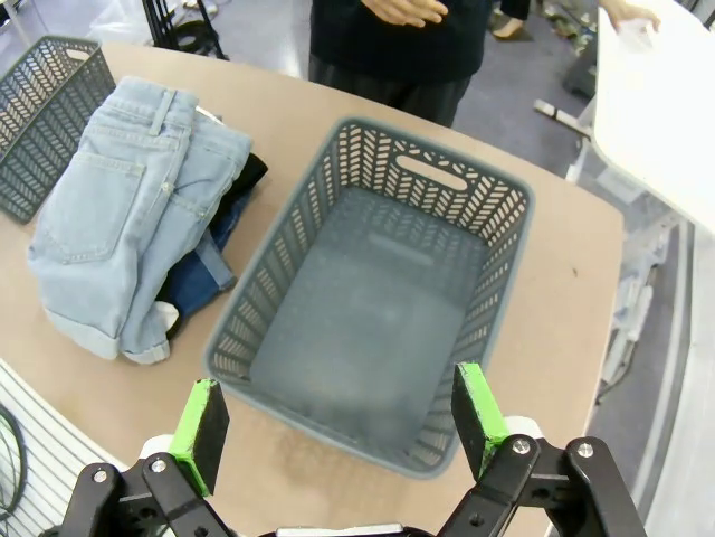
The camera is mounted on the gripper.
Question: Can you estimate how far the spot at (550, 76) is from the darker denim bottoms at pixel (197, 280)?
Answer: 221.9 centimetres

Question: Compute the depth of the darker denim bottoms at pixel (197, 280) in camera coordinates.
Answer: 43.9 centimetres

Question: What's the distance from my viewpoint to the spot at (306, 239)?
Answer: 45.3 centimetres

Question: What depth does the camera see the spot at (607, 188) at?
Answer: 158.5 centimetres

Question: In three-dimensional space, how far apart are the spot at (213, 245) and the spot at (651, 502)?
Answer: 174.3 centimetres

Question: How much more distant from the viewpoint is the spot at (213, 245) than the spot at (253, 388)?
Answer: 6.7 centimetres

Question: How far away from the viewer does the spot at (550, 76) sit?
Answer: 188.0 centimetres

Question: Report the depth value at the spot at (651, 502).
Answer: 110.1 centimetres

